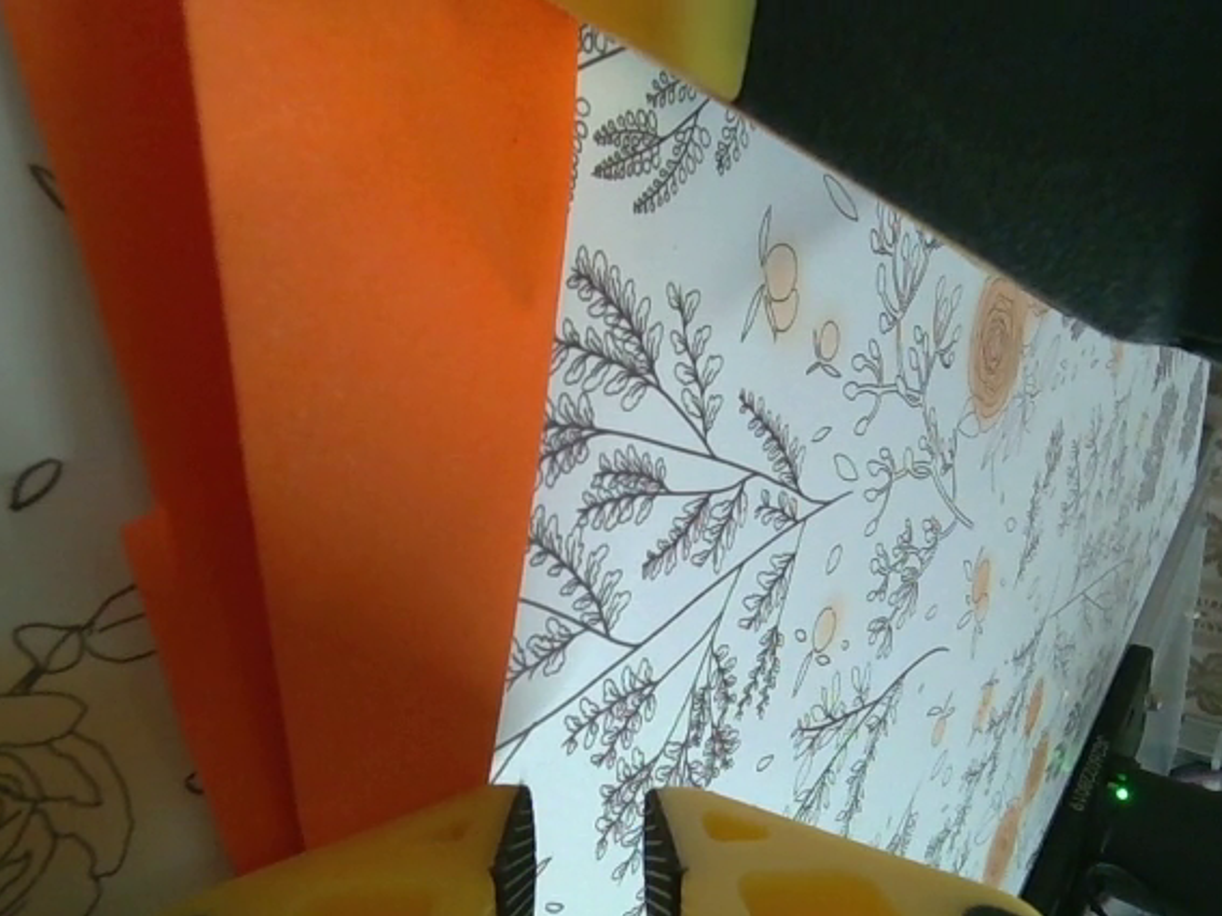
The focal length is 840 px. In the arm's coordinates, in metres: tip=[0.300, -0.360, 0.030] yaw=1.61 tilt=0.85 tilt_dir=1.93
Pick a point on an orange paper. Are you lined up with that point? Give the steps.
Orange paper: pixel (384, 139)
Going straight down, the gripper lands at: (506, 782)
Error right in the picture ~ -0.017 m
Error up in the picture ~ 0.071 m
Picture right, in the arm's axes = (cos(yaw), sin(yaw)) = (cos(1.61), sin(1.61)) = (-0.039, 0.999)
Picture up, in the arm's axes = (-sin(yaw), cos(yaw)) = (-0.999, -0.039)
Move = error right * picture right + error up * picture up = -0.017 * (-0.039, 0.999) + 0.071 * (-0.999, -0.039) = (-0.070, -0.020) m
Goal = tip + move = (0.300, -0.360) + (-0.070, -0.020) = (0.230, -0.380) m
Distance to move = sqrt((-0.070)**2 + (-0.020)**2) = 0.073 m
Lined up (within 0.02 m)? 0.073 >= 0.02, so no
